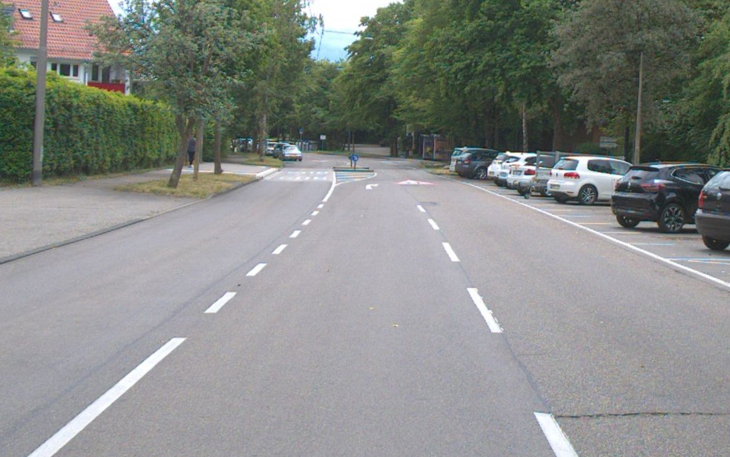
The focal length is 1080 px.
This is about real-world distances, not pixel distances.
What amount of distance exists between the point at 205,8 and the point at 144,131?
16.9 metres

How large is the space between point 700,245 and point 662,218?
292cm

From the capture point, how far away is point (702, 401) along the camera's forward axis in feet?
22.5

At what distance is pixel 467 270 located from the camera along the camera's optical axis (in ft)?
46.8

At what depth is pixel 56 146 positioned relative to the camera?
33374mm

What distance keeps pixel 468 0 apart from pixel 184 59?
95.1 feet

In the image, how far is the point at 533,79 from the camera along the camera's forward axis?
203 feet

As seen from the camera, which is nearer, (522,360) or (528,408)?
(528,408)

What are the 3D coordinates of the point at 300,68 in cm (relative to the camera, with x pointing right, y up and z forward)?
(-458, 1079, 7643)

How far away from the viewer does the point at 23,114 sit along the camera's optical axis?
3064 centimetres

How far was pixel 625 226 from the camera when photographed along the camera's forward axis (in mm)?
23605

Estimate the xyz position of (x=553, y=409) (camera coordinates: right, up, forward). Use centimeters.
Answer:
(117, -107, 674)

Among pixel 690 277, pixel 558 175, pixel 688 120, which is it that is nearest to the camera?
pixel 690 277

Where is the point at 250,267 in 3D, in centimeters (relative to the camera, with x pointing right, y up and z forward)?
(-150, -48, 1446)

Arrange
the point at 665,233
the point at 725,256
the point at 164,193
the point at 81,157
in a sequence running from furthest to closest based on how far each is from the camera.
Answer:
the point at 81,157
the point at 164,193
the point at 665,233
the point at 725,256

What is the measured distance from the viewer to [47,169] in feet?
106

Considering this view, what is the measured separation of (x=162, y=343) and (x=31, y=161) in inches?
930

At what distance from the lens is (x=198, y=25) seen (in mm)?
30552

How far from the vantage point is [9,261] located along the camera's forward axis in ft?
47.3

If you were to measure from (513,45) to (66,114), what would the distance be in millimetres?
25630

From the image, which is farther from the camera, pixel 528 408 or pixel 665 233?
pixel 665 233

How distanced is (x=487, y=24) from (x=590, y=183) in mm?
21611

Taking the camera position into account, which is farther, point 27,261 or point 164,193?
point 164,193
